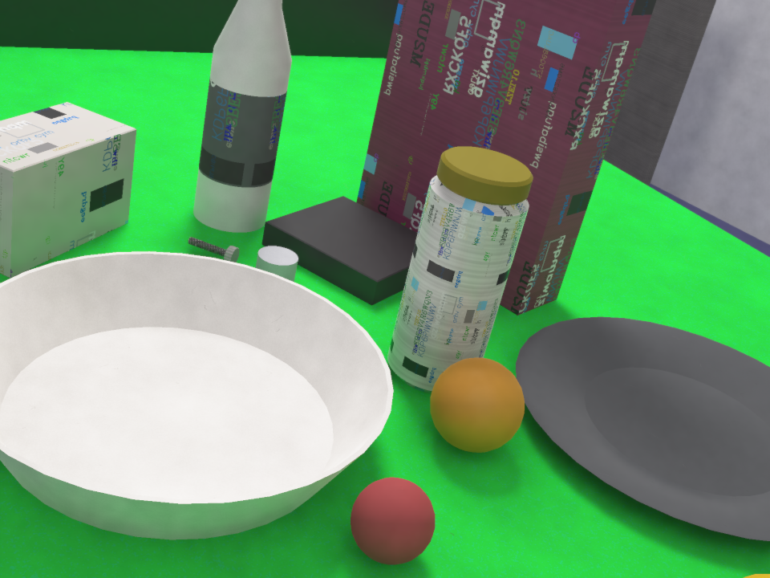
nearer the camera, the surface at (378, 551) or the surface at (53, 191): the surface at (378, 551)
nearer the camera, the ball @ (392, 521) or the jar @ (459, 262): the ball
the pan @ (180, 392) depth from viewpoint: 57.6 centimetres
